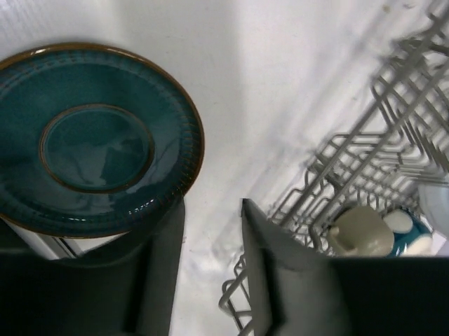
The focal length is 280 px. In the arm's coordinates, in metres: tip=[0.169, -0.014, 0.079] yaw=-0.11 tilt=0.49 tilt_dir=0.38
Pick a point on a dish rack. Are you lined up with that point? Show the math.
Dish rack: at (412, 73)
Spot straight below the gripper: (176, 142)
Gap right in the image ≈ 0.231 m
Gap up in the image ≈ 0.021 m
Image right, in the arm's axes = (cos(yaw), sin(yaw)) = (cos(-0.11), sin(-0.11)) = (0.994, -0.110)
Image up, in the arm's axes = (-sin(yaw), cos(yaw)) = (0.110, 0.994)
Move = gap right × image right + gap up × image up = 0.231 × (0.994, -0.110) + 0.021 × (0.110, 0.994) = (0.232, -0.005) m
New position = tip + move = (0.169, -0.014) + (0.232, -0.005) = (0.401, -0.019) m
Distance to move = √(0.232² + (-0.005)²) = 0.232 m
Lined up (within 0.02 m)? 0.232 ≥ 0.02, so no
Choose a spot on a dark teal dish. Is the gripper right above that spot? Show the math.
Dark teal dish: at (102, 136)
Spot straight below the gripper: (176, 142)
Gap right in the image ≈ -0.047 m
Gap up in the image ≈ 0.015 m
Image right, in the arm's axes = (cos(yaw), sin(yaw)) = (cos(-0.11), sin(-0.11)) = (0.994, -0.110)
Image up, in the arm's axes = (-sin(yaw), cos(yaw)) = (0.110, 0.994)
Move = gap right × image right + gap up × image up = -0.047 × (0.994, -0.110) + 0.015 × (0.110, 0.994) = (-0.045, 0.020) m
New position = tip + move = (0.169, -0.014) + (-0.045, 0.020) = (0.124, 0.006) m
Distance to move = √((-0.045)² + 0.020²) = 0.049 m
Lined up (within 0.02 m)? 0.049 ≥ 0.02, so no
